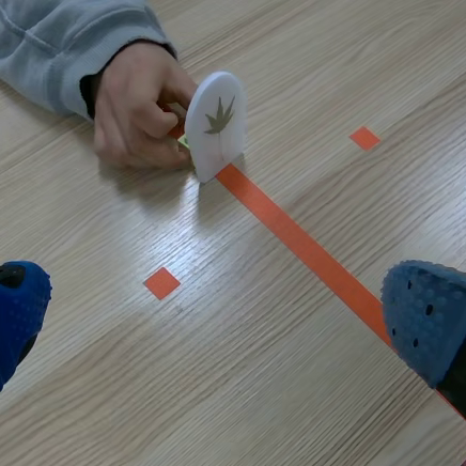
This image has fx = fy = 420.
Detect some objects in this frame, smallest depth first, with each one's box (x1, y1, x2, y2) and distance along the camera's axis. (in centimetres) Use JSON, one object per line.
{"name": "red object", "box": [144, 267, 181, 300], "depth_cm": 31.2}
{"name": "red object", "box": [216, 165, 391, 346], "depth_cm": 32.2}
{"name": "red object", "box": [350, 126, 380, 151], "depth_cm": 36.1}

